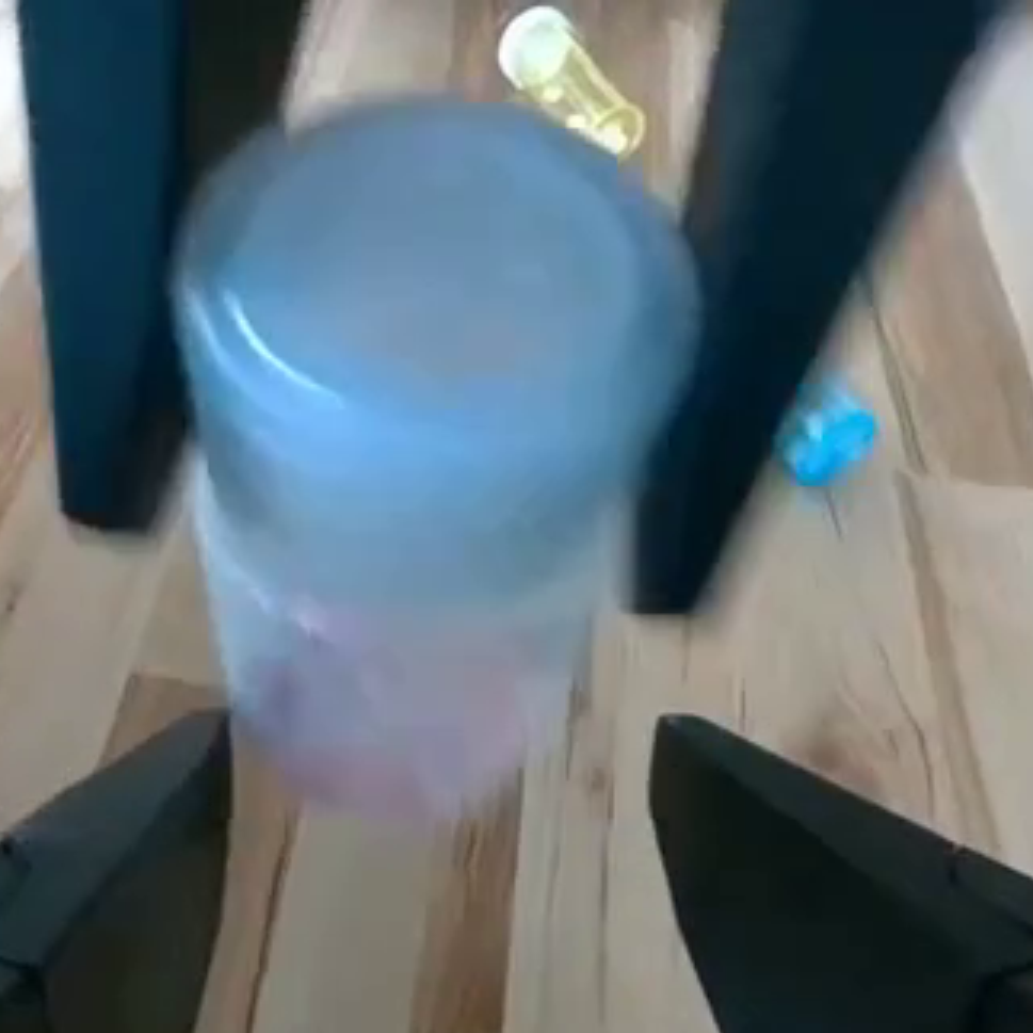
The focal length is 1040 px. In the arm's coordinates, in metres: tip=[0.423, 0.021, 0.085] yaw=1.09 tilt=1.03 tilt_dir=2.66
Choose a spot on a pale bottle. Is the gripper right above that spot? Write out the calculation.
Pale bottle: at (436, 449)
Spot straight below the gripper: (463, 765)
Error right in the image ≈ -0.005 m
Error up in the image ≈ -0.003 m
Image right, in the arm's axes = (cos(yaw), sin(yaw)) = (cos(1.09), sin(1.09)) = (0.462, 0.887)
Image up, in the arm's axes = (-sin(yaw), cos(yaw)) = (-0.887, 0.462)
Move = error right × image right + error up × image up = -0.005 × (0.462, 0.887) + (-0.003) × (-0.887, 0.462) = (0.000, -0.006) m
Goal = tip + move = (0.423, 0.021) + (0.000, -0.006) = (0.423, 0.015) m
Distance to move = √(0.000² + (-0.006)²) = 0.006 m
Lined up (within 0.02 m)? 0.006 < 0.02, so yes
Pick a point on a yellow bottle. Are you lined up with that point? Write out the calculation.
Yellow bottle: at (570, 81)
Spot straight below the gripper: (463, 765)
Error right in the image ≈ 0.061 m
Error up in the image ≈ 0.308 m
Image right, in the arm's axes = (cos(yaw), sin(yaw)) = (cos(1.09), sin(1.09)) = (0.462, 0.887)
Image up, in the arm's axes = (-sin(yaw), cos(yaw)) = (-0.887, 0.462)
Move = error right × image right + error up × image up = 0.061 × (0.462, 0.887) + 0.308 × (-0.887, 0.462) = (-0.245, 0.196) m
Goal = tip + move = (0.423, 0.021) + (-0.245, 0.196) = (0.178, 0.217) m
Distance to move = √((-0.245)² + 0.196²) = 0.314 m
Lined up (within 0.02 m)? 0.314 ≥ 0.02, so no
